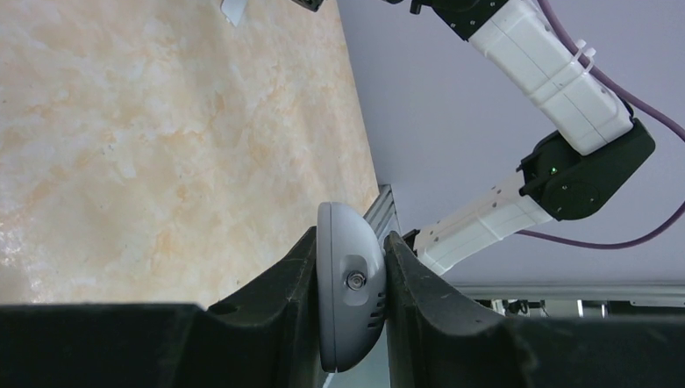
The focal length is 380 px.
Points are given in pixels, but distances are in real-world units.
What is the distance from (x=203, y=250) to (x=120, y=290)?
8.6cm

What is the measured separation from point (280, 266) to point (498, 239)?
1.477ft

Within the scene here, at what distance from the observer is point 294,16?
1.865ft

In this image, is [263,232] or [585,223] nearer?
[263,232]

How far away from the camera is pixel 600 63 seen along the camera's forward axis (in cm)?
66.9

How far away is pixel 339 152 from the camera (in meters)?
0.677

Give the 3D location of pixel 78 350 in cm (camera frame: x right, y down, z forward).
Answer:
(-2.2, 1.3, 3.3)

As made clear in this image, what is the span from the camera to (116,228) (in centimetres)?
28.8

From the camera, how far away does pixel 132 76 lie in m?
0.311

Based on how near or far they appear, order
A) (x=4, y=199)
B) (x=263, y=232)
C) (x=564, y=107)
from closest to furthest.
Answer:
(x=4, y=199)
(x=564, y=107)
(x=263, y=232)

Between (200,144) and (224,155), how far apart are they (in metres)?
0.036

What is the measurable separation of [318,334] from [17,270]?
22.6 cm

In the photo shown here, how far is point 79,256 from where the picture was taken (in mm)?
262

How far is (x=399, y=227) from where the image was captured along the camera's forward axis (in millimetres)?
957

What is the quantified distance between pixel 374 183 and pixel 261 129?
0.406 m

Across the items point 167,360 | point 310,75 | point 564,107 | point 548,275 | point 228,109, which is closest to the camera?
point 167,360

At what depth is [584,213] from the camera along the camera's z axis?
1.355ft

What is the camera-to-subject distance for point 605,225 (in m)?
0.776

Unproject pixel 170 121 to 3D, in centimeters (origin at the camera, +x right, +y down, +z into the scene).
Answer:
(-15.4, -6.5, 34.3)

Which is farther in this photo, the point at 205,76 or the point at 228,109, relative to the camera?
the point at 228,109

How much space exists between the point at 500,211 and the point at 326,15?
463 millimetres

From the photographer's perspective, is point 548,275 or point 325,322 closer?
point 325,322

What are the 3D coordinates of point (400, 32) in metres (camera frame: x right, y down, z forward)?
(0.119, -0.333, 0.770)
